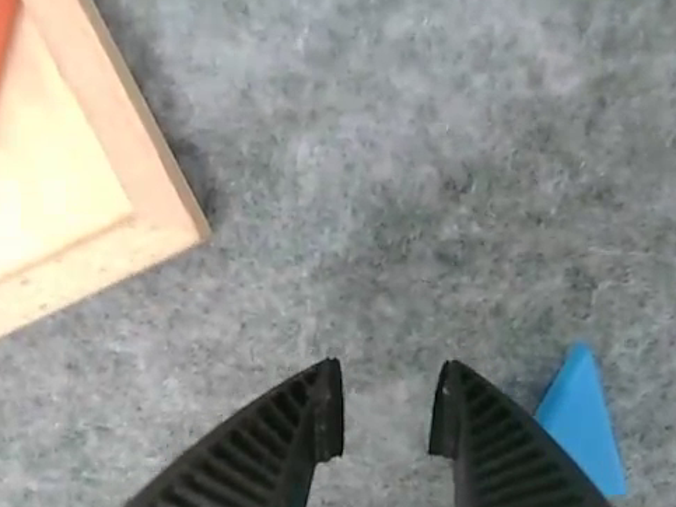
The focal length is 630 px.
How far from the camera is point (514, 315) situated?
0.141 meters

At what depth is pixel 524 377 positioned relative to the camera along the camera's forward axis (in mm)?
143

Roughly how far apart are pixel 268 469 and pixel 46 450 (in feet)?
0.254

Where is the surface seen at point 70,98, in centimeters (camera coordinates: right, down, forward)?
(-5.6, -3.2, 13.8)

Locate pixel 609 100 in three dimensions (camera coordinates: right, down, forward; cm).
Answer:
(5.8, -3.3, 13.5)

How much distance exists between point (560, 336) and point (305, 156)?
70 mm

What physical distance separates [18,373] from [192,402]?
39 mm

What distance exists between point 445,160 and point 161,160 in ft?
0.198

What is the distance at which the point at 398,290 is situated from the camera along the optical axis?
141mm

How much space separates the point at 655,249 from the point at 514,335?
3.6 centimetres

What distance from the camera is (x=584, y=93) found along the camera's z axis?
13.5cm

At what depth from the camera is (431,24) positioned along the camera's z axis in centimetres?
13.4

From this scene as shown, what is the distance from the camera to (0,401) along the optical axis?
0.147 meters

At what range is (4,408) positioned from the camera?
0.148 metres

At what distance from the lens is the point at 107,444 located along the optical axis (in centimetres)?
14.8

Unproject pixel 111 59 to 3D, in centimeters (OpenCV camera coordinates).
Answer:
(-4.6, -4.0, 13.5)

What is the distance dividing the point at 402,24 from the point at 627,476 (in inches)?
4.52

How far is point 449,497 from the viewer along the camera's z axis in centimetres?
14.7
